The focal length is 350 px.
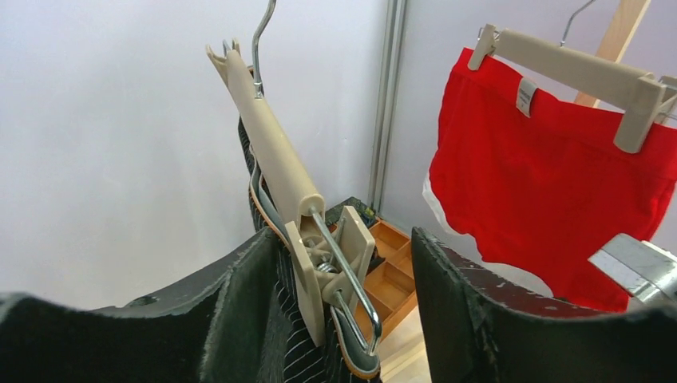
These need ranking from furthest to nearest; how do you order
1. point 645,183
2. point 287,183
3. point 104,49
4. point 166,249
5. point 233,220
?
point 233,220 > point 166,249 > point 104,49 > point 645,183 > point 287,183

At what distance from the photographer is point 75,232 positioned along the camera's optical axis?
0.419 metres

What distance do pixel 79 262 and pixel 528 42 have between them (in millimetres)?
588

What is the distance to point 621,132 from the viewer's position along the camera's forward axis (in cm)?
26.5

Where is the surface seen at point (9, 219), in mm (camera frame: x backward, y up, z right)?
(-367, -29, -359)

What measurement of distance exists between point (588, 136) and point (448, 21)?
0.401 m

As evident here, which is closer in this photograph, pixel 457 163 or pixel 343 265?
pixel 343 265

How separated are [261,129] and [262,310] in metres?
0.088

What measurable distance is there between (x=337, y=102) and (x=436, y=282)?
59.8 cm

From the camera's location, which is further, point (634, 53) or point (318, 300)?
point (634, 53)

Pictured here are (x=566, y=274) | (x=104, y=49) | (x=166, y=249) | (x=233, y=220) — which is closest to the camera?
(x=566, y=274)

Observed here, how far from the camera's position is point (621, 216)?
278mm

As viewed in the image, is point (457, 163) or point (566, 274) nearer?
point (566, 274)

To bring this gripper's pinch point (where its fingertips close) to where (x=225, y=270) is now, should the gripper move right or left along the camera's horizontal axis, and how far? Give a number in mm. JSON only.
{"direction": "left", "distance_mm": 33}

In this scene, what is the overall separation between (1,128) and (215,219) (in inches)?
11.17

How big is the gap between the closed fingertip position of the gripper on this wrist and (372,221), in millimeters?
627

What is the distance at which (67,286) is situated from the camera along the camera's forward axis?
438 mm

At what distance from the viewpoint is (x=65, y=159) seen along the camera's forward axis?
38.1 cm

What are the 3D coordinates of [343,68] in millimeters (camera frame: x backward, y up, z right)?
(-644, 231, -1)

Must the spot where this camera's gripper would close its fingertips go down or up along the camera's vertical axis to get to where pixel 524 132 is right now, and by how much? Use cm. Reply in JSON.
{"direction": "up", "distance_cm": 8.4}

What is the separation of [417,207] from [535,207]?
475mm

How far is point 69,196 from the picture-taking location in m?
0.400

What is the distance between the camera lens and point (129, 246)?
1.565 ft

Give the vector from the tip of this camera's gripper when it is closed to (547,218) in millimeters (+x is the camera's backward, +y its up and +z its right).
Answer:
(-206, -8, 210)

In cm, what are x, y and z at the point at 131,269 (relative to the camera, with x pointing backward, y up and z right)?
(-49.2, -11.2, -30.7)

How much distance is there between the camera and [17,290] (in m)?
0.399

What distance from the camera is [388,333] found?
1.960 feet
